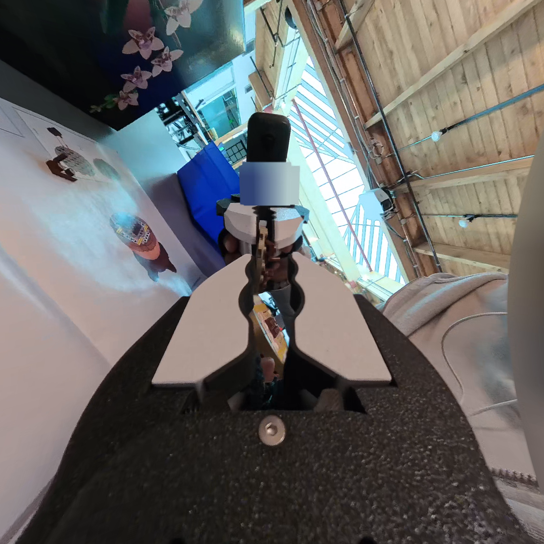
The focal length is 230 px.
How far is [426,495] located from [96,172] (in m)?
0.265

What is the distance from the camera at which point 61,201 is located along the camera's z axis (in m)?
0.139

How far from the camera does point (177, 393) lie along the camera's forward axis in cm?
6.2

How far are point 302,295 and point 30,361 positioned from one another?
0.327ft

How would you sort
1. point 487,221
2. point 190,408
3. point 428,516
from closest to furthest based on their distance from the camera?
point 428,516 → point 190,408 → point 487,221

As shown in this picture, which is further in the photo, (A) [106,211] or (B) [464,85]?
(B) [464,85]

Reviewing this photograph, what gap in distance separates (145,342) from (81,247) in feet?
0.325

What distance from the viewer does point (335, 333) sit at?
0.077m

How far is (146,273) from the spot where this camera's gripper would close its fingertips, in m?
0.108

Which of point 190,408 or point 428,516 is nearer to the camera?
point 428,516

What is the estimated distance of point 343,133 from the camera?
4095 millimetres

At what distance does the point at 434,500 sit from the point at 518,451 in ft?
0.554

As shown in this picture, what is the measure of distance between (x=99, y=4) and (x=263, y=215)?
18.6cm

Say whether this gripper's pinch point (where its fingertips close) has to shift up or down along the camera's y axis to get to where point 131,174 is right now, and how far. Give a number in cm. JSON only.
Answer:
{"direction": "up", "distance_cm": 10.3}

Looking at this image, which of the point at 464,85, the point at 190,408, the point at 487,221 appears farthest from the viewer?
the point at 487,221

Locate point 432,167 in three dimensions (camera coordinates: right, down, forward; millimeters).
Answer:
(2417, -1579, 3443)

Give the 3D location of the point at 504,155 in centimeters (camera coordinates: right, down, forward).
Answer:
(253.0, -126.4, 248.0)

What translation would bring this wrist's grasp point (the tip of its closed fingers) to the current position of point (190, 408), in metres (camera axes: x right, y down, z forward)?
(-0.022, 0.046, -0.083)

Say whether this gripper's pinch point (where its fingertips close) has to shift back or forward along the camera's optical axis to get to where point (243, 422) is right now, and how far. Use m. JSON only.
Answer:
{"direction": "back", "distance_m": 0.093}

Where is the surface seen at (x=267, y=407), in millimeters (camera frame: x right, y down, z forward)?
(-3, 105, 178)

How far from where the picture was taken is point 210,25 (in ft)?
0.717

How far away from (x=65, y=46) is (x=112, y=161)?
85 mm

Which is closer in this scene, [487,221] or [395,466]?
[395,466]

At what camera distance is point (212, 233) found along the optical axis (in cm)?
42.0

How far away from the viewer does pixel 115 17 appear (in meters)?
0.170

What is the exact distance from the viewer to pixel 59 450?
0.074 m

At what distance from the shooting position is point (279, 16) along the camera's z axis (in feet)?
13.500
